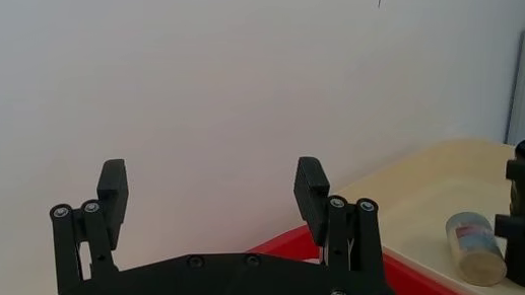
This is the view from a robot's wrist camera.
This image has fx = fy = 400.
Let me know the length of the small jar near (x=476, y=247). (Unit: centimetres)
9.4
